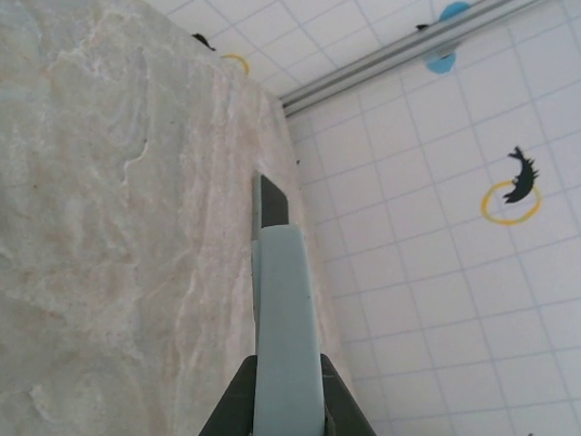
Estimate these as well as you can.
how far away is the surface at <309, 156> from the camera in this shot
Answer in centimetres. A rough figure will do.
approx. 80 cm
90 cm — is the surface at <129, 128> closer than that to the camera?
yes
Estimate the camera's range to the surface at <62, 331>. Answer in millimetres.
approx. 263 mm
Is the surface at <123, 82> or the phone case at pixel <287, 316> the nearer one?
the phone case at pixel <287, 316>
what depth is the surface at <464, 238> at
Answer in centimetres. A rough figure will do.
approx. 67 cm
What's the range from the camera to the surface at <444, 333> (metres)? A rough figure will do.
approx. 0.67 m
